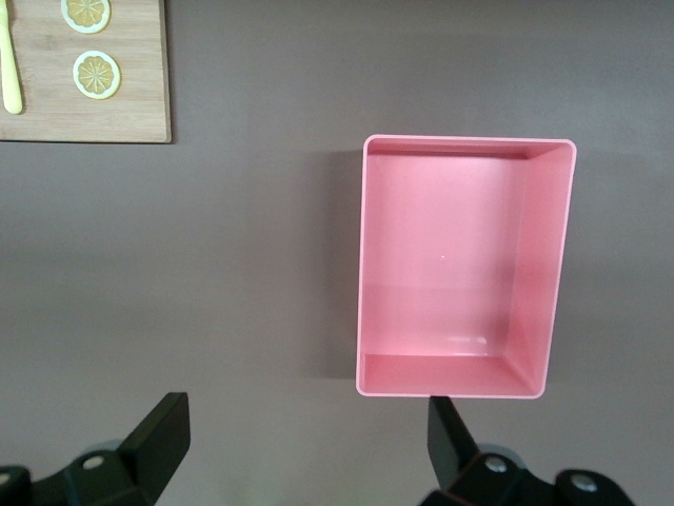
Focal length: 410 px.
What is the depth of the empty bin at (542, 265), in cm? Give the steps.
Physical size: about 25.4 cm
Edges: (360, 264), (560, 271)
Size in pixels = sqrt((560 - 360)^2 + (271 - 264)^2) = 200 px
Distance from the camera = focal length * physical size / size in pixels = 410 * 25.4 / 200 = 52.1 cm
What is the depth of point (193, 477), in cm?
65.8
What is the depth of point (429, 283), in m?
0.590
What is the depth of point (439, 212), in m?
0.570
